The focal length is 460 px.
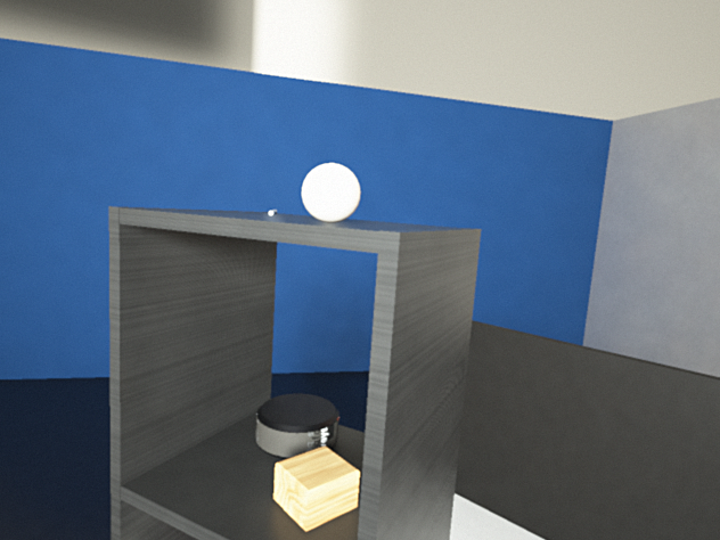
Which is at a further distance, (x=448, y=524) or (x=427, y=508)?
(x=448, y=524)

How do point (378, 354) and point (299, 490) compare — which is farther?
point (299, 490)

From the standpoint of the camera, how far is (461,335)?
0.413 m

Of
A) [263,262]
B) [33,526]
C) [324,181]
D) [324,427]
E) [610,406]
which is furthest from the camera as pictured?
[33,526]

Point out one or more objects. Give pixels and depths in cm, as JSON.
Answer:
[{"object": "ball", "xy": [330, 193], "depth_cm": 31.7}, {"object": "can", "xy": [296, 425], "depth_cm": 44.1}, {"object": "block", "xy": [316, 487], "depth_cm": 34.9}]

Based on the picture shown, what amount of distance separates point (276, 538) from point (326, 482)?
5.2cm

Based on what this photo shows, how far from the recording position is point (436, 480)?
39.5cm

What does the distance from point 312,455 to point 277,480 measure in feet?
0.114

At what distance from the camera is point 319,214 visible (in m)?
0.327

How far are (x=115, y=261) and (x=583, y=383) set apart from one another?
0.943m

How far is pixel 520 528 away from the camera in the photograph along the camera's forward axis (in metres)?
1.089

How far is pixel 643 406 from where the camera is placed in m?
0.907

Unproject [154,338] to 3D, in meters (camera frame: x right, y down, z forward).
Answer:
(-0.180, 0.060, 0.401)

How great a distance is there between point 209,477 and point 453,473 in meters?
0.232

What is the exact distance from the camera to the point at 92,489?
2.313 m

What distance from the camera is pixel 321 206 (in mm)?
321

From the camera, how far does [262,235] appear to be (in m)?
0.296

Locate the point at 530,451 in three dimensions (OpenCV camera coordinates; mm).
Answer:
(395, 421, 1065)
